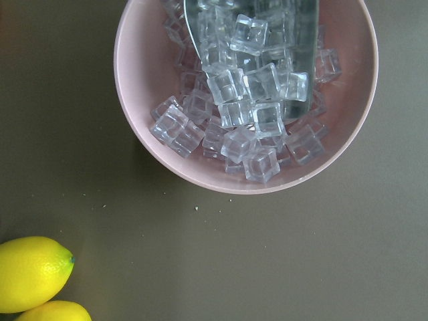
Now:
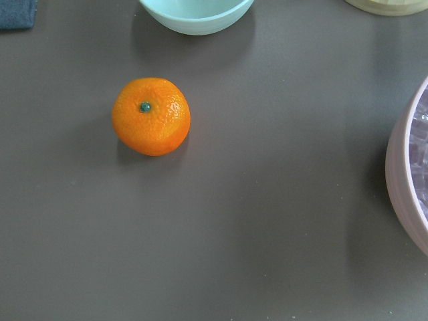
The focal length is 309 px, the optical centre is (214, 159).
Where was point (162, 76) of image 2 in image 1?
out of view
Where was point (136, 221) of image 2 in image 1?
out of view
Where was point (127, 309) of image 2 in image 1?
out of view
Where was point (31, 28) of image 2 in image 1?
out of view
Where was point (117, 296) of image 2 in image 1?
out of view
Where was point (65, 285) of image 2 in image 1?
out of view
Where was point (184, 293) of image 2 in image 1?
out of view
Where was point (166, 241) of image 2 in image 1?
out of view
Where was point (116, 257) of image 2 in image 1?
out of view
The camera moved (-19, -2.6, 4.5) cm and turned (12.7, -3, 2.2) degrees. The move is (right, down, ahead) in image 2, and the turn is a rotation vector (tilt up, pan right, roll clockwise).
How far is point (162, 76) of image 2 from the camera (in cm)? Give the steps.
In image 1: out of view, so can't triangulate
Estimated depth ≈ 33.4 cm
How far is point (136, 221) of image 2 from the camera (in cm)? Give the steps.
In image 1: out of view, so can't triangulate
Estimated depth ≈ 30.3 cm
